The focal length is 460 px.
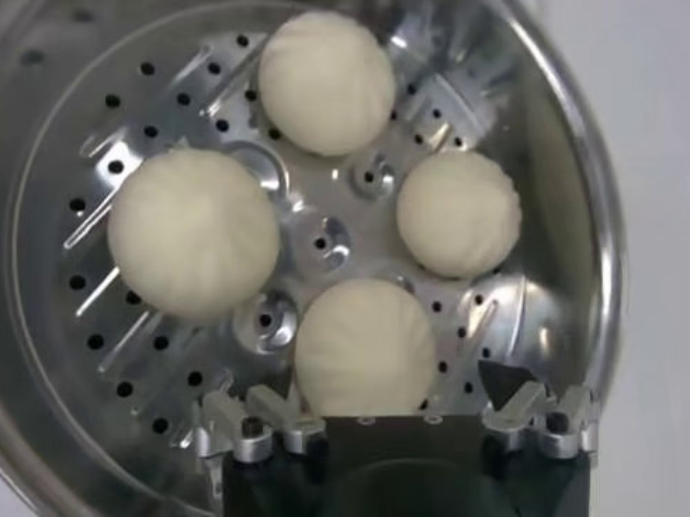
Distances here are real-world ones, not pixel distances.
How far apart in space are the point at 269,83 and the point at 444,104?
0.383ft

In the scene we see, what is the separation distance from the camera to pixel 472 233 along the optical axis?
24.1 cm

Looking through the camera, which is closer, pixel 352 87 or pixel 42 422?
pixel 42 422

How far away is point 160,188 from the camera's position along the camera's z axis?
192 mm

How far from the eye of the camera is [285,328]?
243 millimetres

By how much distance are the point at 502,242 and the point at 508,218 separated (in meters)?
0.01

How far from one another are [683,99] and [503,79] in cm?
25.2

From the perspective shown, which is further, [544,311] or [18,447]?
[544,311]

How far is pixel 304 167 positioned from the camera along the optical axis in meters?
0.26

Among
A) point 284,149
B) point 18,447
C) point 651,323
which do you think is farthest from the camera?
point 651,323

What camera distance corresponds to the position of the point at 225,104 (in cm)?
25.5

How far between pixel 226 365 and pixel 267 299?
38 millimetres

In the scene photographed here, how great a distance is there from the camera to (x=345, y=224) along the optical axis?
26.5cm

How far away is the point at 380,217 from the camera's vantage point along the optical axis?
0.27 meters

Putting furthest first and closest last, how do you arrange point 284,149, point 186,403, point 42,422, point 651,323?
point 651,323 → point 284,149 → point 186,403 → point 42,422

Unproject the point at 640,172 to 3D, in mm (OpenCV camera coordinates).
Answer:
(274, -80, 415)

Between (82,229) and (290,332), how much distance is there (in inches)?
4.31

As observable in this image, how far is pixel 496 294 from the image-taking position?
28.2 centimetres

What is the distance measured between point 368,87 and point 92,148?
13.9 cm

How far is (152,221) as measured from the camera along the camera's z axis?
0.19 m

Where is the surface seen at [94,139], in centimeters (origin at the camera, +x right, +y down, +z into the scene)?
(-12.1, -5.7, 22.9)

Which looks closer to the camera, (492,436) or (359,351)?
(492,436)

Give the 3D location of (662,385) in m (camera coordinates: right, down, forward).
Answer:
(0.255, 0.102, 0.354)
